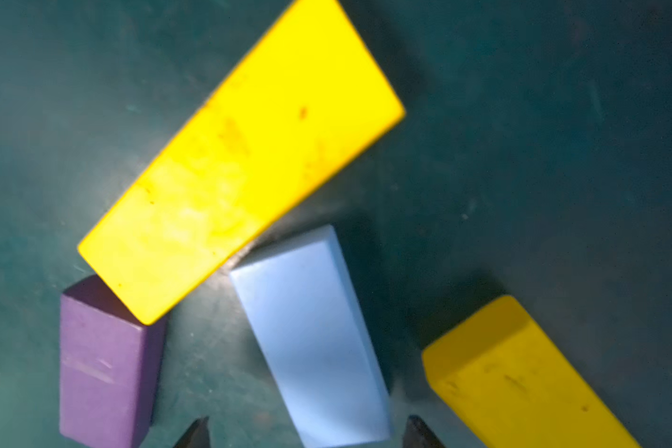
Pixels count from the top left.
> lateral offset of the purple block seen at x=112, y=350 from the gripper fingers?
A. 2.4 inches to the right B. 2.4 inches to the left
B
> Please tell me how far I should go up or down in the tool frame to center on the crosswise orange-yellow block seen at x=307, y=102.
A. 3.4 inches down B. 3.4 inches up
B
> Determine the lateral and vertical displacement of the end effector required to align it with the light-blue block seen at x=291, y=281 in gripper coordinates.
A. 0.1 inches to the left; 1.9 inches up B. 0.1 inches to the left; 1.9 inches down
A
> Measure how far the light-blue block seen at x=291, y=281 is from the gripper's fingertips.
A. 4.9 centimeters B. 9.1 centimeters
A
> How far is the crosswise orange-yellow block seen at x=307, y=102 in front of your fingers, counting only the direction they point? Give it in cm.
1.5 centimeters
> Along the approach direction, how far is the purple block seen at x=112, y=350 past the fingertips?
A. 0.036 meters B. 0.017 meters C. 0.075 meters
B
